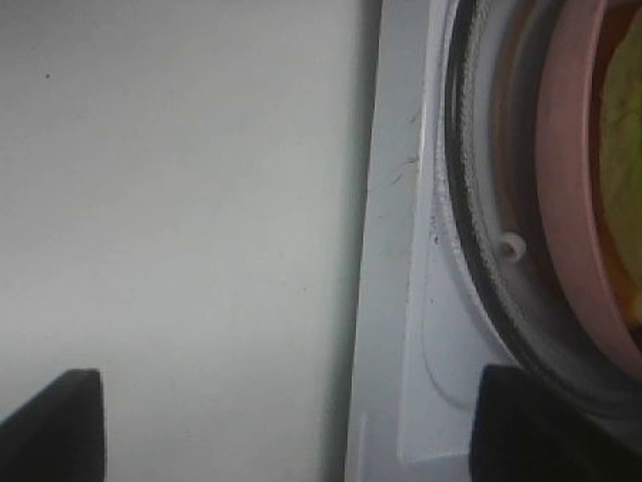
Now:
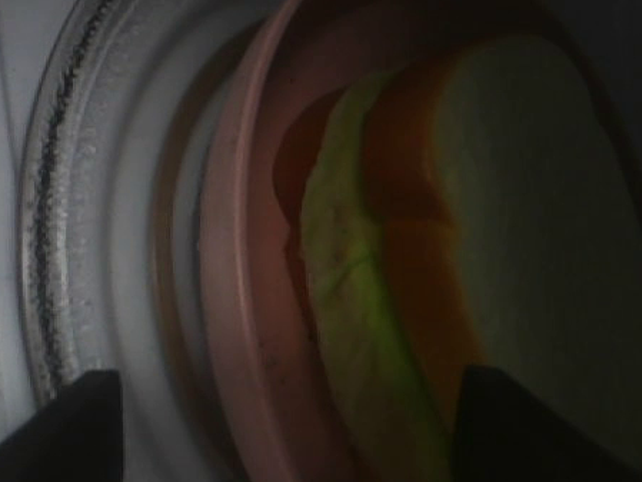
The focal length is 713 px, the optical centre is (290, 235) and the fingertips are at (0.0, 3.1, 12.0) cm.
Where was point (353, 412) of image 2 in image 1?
[610, 203]
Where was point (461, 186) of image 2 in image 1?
out of view
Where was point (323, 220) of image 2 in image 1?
[619, 78]
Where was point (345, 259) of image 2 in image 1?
[626, 106]
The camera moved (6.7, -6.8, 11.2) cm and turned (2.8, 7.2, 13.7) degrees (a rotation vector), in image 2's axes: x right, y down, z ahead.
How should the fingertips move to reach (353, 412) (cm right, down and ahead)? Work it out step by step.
Same point in image 1: (610, 203)
Lens distortion: small
With the camera's turn undone = (610, 203) rotated by (-2.8, -7.2, -13.7) degrees = (496, 177)
Shift in y = 177 − 412 = -235 px
Pixels from centre = 177 − 235 = -58 px
Depth = (focal length × move down − pixels from centre × move ahead) / shift = (713 × (-6.8) − (-58) × 11.2) / (-235) = (-4848.4 − (-649.6)) / (-235) = -4198.8 / (-235) = 17.9 cm
Right of the camera = (x − centre x) × depth / focal length = (353 − 290) × 17.9 / 713 = 1.6 cm
Down from the camera = (y − centre y) × depth / focal length = (412 − 235) × 17.9 / 713 = 4.4 cm
From the fingertips = (right, down, depth) − fingertips = (1.6, 4.4, 17.9) − (0.0, 3.1, 12.0) = (1.6, 1.3, 5.9) cm
Would the fingertips close on that exact spot? no
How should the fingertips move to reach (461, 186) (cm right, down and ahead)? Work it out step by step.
Same point in image 1: out of view, so can't triangulate
Depth ≈ 18.1 cm
Right of the camera = (x − centre x) × depth / focal length = (461 − 290) × 18.1 / 713 = 4.3 cm
Down from the camera = (y − centre y) × depth / focal length = (186 − 235) × 18.1 / 713 = -1.2 cm
From the fingertips = (right, down, depth) − fingertips = (4.3, -1.2, 18.1) − (0.0, 3.1, 12.0) = (4.3, -4.3, 6.1) cm
Would the fingertips close on that exact spot? no
